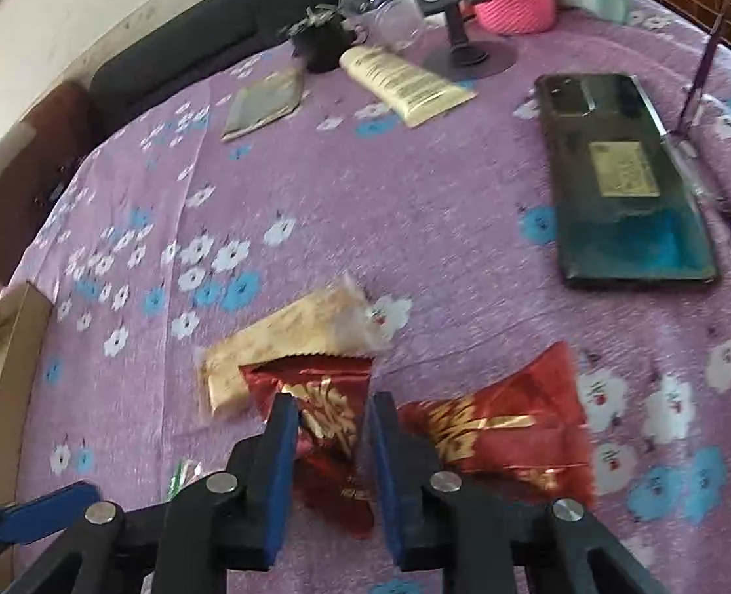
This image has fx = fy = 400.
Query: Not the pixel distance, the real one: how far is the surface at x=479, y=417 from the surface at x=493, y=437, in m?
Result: It comes to 0.007 meters.
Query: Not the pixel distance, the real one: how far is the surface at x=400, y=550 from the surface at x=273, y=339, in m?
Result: It comes to 0.129 meters.
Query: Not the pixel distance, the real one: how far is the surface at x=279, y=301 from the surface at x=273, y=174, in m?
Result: It comes to 0.117 meters.
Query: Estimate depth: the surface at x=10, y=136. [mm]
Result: 994 millimeters from the camera.
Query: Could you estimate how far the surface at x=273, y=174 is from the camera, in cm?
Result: The surface at x=273, y=174 sits about 27.5 centimeters away.
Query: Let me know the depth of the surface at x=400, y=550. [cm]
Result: Approximately 6.4 centimeters.
